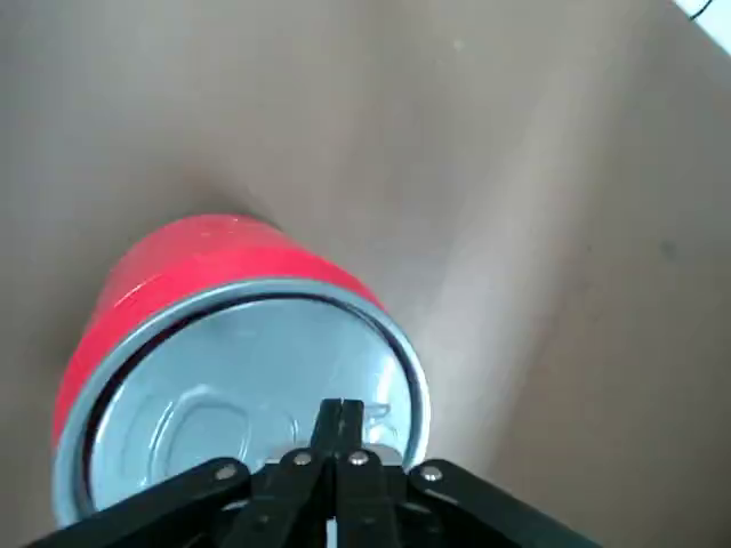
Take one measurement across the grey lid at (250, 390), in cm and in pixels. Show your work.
Actual span: about 14.0 cm
Endpoints: (102, 414), (417, 365)
Apparent span = sqrt((417 - 102)^2 + (414 - 365)^2) = 319 px
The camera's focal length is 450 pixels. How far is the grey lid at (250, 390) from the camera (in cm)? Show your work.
Depth = focal length * actual span / apparent span = 450 * 14.0 / 319 = 19.7 cm
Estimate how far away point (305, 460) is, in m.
0.110
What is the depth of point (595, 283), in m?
0.571
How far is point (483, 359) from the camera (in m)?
0.520
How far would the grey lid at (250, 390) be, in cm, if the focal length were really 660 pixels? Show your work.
Depth = focal length * actual span / apparent span = 660 * 14.0 / 319 = 29.0 cm
